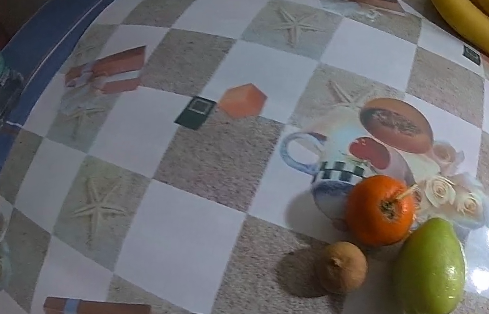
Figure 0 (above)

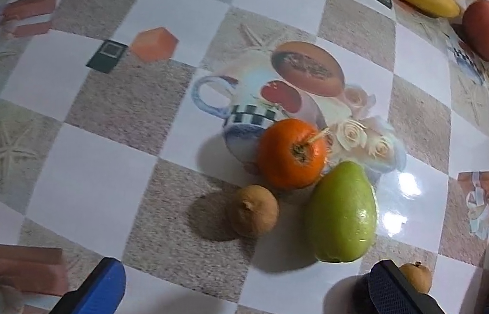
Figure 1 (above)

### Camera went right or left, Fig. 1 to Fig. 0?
Left.

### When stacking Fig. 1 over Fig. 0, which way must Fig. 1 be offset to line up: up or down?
Down.

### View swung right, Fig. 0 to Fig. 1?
Yes.

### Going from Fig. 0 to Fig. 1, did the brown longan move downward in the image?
No.

